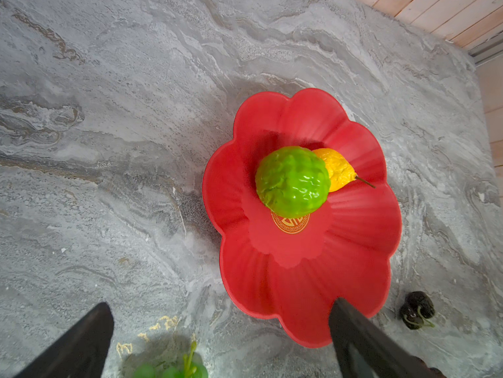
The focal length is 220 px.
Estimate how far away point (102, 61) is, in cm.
23.6
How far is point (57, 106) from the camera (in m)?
0.21
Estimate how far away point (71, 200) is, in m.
0.21
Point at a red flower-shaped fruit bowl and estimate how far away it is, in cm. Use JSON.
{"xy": [291, 264], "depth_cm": 27.2}
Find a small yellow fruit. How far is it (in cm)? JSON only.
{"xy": [342, 173], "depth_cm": 25.0}
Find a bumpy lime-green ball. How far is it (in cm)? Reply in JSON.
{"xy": [291, 174], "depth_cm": 21.4}
